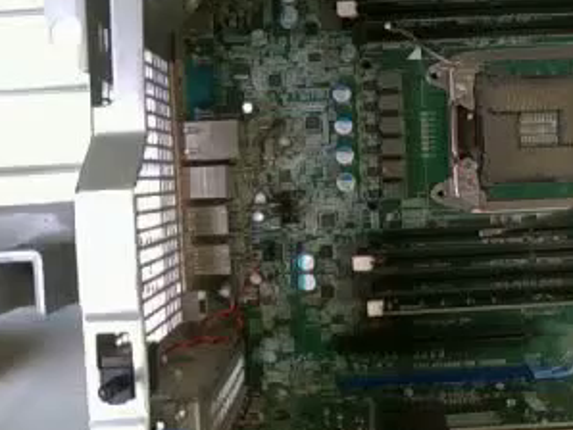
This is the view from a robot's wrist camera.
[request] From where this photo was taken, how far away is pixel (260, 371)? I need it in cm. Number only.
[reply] 36.5
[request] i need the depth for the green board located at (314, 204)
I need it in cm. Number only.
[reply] 35.9
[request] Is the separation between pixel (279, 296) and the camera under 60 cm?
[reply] Yes
